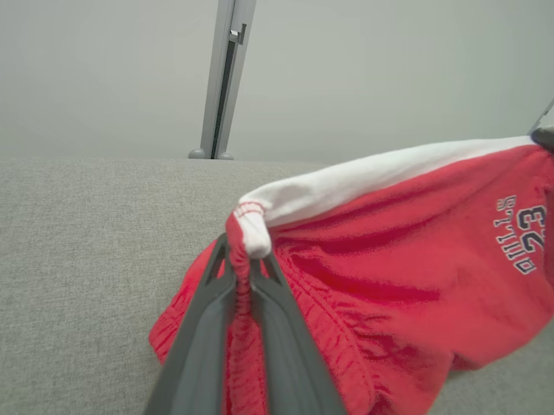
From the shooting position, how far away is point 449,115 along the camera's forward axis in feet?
2.88

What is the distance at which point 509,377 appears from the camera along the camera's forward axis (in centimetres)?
19.3

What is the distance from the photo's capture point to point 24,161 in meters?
0.25

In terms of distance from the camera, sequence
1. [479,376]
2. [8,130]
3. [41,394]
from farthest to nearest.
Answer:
[8,130] > [479,376] > [41,394]

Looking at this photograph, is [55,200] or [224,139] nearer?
[55,200]

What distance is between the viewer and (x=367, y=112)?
30.00 inches

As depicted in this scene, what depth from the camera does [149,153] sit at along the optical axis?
24.25 inches

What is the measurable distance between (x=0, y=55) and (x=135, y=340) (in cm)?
56.9

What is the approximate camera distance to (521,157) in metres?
0.24

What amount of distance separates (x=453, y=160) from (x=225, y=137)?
0.55 m

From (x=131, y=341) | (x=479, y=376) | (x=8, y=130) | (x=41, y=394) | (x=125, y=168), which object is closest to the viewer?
(x=41, y=394)

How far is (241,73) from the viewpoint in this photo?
0.59 meters

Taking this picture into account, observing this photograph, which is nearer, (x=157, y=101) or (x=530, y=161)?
(x=530, y=161)

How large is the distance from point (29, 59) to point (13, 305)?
0.51 meters

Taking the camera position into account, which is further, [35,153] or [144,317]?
[35,153]

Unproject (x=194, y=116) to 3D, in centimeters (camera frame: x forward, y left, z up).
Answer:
(61.0, 18.0, 19.8)

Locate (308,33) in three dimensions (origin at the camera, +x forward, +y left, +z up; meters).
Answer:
(0.590, -0.062, 0.352)

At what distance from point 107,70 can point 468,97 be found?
935 mm

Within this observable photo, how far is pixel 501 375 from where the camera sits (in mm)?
192

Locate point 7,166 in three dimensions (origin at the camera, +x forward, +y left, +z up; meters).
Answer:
(0.242, 0.257, 0.040)

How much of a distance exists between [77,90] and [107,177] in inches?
14.05

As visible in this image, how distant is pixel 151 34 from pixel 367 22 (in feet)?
1.44

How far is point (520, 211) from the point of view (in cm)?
22.9
